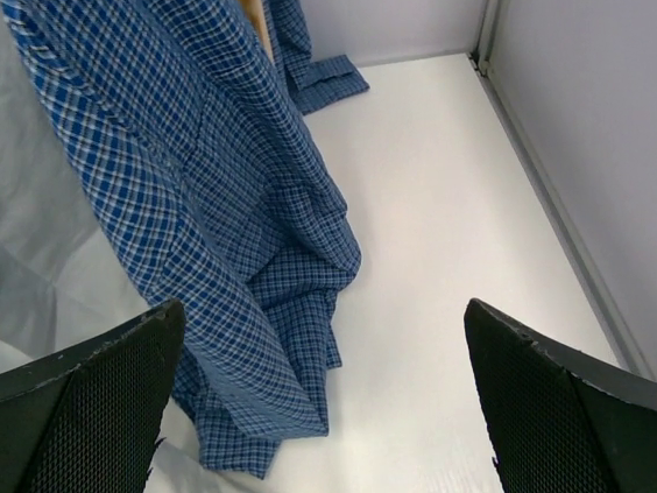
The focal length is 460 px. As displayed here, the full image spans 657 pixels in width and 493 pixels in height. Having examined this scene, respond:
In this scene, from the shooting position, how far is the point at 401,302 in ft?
1.593

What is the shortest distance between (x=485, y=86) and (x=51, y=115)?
0.637m

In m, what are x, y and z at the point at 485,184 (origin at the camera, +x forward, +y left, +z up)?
(0.565, -0.195, 0.077)

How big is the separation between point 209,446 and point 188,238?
0.261 metres

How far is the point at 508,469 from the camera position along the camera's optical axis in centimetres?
11.3

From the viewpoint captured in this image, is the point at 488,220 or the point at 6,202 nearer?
the point at 6,202

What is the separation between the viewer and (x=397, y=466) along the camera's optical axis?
0.398 m

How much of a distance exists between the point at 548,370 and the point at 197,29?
8.88 inches

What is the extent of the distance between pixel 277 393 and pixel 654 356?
1.217 feet

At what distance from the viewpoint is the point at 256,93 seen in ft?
0.909

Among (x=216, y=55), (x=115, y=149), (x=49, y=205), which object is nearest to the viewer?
(x=115, y=149)

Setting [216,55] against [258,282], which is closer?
[216,55]

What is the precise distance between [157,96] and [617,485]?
0.222 m

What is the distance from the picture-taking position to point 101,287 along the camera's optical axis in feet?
1.329

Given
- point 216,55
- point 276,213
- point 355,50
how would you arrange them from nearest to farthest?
point 216,55
point 276,213
point 355,50

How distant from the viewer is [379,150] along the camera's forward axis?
0.611m

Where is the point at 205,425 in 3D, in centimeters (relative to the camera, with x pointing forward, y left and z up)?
(41.0, 11.1, -16.1)

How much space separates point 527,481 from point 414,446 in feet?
1.082

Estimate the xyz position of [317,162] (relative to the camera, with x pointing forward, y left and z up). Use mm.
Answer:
(345, 8, 63)

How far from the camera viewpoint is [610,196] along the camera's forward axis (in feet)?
1.562

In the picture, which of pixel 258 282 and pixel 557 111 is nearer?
pixel 258 282

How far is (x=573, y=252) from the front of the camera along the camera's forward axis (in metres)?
0.508

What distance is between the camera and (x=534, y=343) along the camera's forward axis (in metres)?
0.105
